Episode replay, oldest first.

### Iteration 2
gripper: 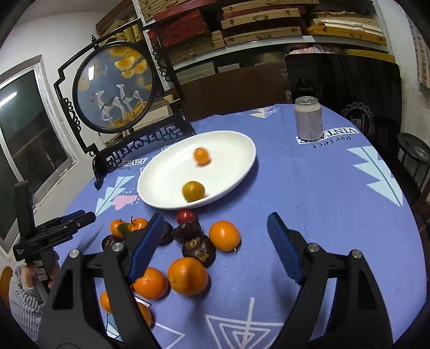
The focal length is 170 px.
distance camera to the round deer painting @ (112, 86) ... 39.2 centimeters
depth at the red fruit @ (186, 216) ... 22.9 centimeters

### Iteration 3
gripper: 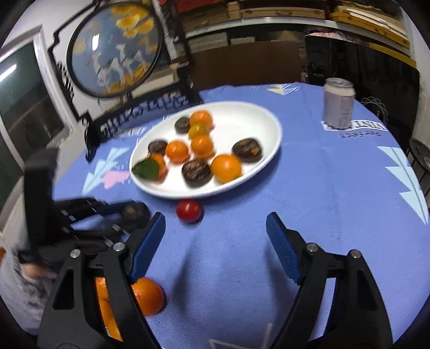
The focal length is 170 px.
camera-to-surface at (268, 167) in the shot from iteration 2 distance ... 29.8 centimeters
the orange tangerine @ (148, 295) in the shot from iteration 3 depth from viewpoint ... 10.5 centimeters

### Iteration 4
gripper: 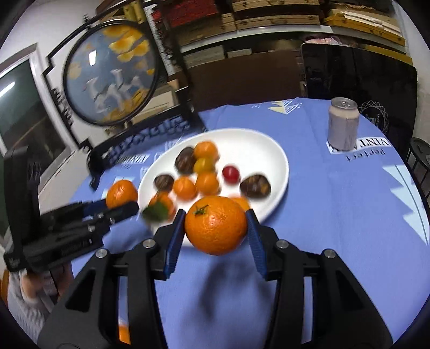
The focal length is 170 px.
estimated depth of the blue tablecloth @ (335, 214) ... 16.9 centimeters

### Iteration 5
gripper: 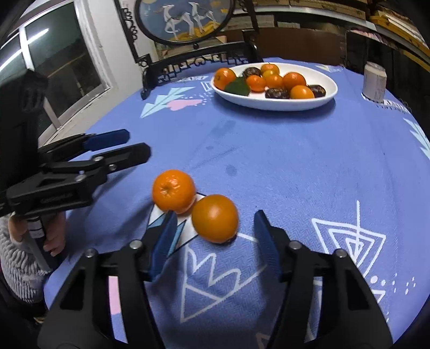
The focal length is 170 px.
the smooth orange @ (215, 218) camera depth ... 11.1 centimeters
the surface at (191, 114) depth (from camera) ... 28.6 centimeters
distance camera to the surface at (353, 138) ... 16.7 centimeters

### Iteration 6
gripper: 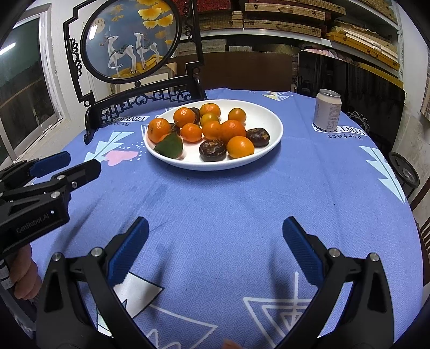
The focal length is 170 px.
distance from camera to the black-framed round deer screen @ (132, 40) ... 30.6 centimeters
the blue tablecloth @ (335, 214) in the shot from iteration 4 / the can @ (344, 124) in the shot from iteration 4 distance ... 15.8 centimeters
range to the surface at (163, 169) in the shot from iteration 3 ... 23.7 centimeters
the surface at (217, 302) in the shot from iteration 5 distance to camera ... 9.1 centimeters
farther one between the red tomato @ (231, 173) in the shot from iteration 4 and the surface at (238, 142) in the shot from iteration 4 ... The surface at (238, 142) in the shot from iteration 4
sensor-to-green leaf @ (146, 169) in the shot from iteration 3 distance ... 21.1 centimeters
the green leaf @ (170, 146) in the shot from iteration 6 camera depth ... 23.3 centimeters
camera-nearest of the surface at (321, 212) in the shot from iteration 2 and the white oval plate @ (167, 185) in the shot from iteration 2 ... The surface at (321, 212) in the shot from iteration 2
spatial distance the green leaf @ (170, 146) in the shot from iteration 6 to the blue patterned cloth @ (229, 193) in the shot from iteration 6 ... 10.8 centimeters
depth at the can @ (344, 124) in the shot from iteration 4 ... 21.1 centimeters
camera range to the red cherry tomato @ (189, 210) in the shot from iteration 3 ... 17.4 centimeters
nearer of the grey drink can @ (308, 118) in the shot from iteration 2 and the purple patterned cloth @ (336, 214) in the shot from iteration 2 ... The purple patterned cloth
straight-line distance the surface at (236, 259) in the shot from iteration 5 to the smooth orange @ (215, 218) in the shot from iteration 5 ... 4.0 centimeters
